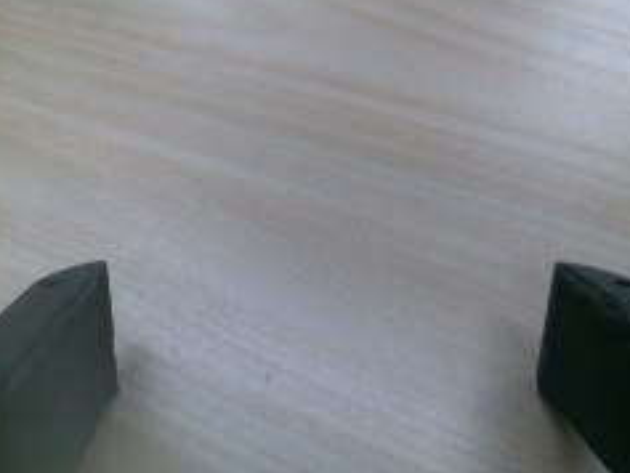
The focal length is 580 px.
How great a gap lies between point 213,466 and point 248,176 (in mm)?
62

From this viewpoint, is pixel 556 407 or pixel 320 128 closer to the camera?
pixel 556 407

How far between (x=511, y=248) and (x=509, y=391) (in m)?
0.03

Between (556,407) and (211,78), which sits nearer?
(556,407)

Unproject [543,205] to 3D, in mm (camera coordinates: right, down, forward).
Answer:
(49, -6, 129)

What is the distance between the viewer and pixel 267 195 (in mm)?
127

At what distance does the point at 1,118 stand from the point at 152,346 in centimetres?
7.2

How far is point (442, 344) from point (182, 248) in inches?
2.18

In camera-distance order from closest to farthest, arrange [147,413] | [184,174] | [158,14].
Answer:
1. [147,413]
2. [184,174]
3. [158,14]

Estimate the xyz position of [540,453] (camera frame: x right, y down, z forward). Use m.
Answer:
(0.039, 0.038, 0.101)

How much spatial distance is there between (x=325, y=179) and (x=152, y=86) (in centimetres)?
5.1

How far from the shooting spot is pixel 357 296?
0.378 ft

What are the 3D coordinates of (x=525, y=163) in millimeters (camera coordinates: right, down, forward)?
(47, -16, 135)

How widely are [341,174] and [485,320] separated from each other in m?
0.04

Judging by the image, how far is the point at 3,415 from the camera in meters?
0.06

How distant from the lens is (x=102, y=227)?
0.12 meters

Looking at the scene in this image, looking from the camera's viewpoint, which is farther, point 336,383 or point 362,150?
point 362,150

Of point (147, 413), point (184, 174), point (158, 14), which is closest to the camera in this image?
point (147, 413)

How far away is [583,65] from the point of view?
0.15 m

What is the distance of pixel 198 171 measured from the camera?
0.424ft

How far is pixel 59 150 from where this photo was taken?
13.1cm

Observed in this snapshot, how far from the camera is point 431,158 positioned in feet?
0.44

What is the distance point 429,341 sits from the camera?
0.11 m
